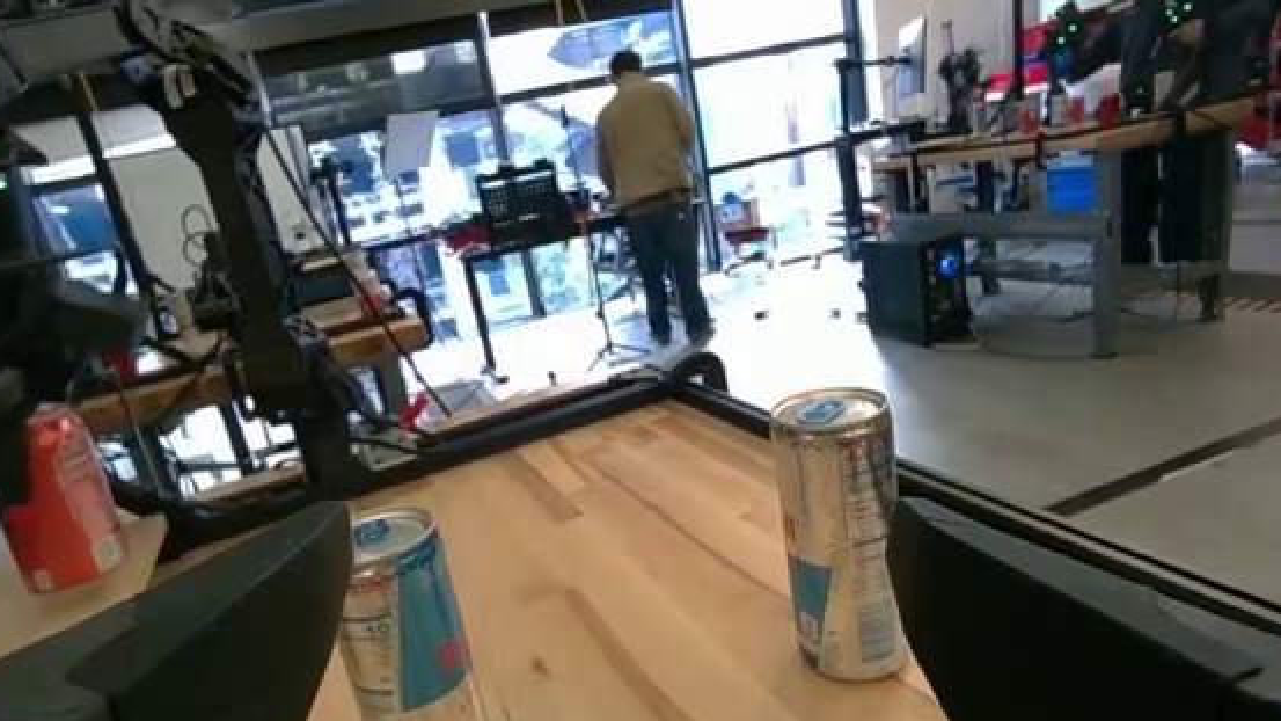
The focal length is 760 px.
- From the camera's viewpoint, would 'go left of the silver can near [830, 425]' be a good hint for finding the red can near [63, 532]?
- Yes.
- Would moving the red can near [63, 532] a bit to the left, as the camera sees it, bring it sideways closer to the tan jacket near [645, 126]?
- No.
- Would `dist(the red can near [63, 532]) < dist(the tan jacket near [645, 126])` evaluate to true, with dist measured from the camera?
- Yes.
- Would a line sliding down from the top of the photo reach the tan jacket near [645, 126] before the silver can near [830, 425]?
- Yes.
